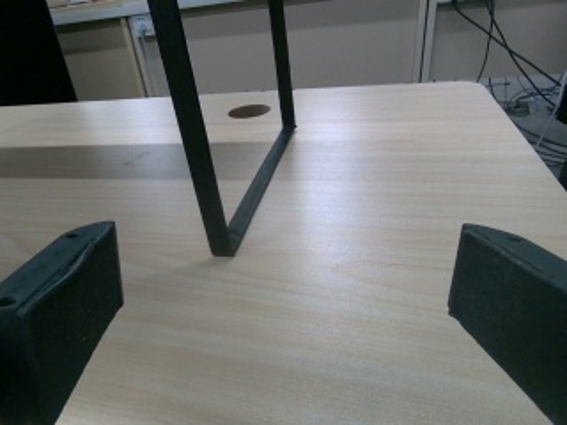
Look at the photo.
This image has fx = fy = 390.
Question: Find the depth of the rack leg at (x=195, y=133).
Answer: 5.1 inches

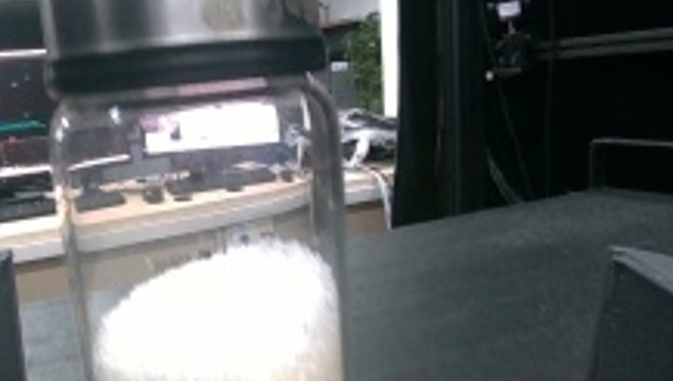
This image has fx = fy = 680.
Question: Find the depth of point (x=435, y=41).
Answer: 53.9 inches

